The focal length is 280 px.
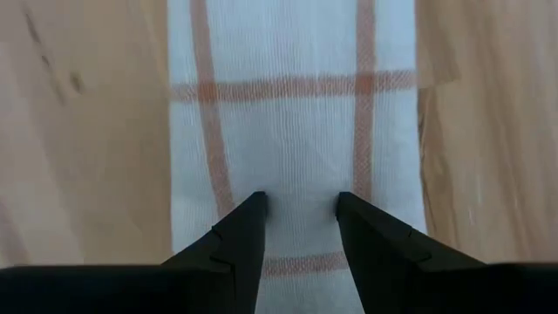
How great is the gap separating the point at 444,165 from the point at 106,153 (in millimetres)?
148

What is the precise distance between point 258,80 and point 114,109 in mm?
64

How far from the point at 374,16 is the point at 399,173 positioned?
6.5cm

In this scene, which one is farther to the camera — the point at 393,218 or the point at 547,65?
the point at 547,65

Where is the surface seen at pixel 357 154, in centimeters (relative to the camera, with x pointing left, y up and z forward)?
(-3.4, 0.1, 11.7)

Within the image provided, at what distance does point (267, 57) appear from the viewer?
0.367ft

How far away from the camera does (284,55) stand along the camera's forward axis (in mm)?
112

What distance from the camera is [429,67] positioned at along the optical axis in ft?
0.392

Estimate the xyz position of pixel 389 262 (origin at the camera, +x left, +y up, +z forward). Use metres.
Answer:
(-0.027, -0.025, 0.067)

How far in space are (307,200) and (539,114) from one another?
0.108m

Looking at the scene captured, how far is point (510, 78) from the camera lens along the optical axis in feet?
0.394

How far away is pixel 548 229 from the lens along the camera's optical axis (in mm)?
126

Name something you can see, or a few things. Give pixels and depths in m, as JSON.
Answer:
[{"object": "cloth", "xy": [296, 166], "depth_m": 0.116}]

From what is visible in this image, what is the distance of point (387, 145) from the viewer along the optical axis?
0.118 meters

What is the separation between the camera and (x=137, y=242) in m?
0.126

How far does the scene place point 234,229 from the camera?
0.073m
